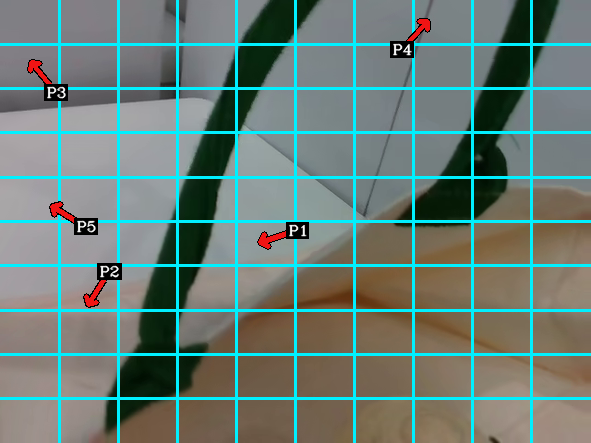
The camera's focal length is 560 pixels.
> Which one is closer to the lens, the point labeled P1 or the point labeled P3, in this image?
point labeled P1
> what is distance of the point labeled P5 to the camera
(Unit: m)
0.495
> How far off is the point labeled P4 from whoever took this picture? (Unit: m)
0.498
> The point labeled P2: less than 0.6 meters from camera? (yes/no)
yes
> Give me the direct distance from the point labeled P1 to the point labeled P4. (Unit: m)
0.246
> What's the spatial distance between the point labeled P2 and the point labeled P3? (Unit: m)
0.430
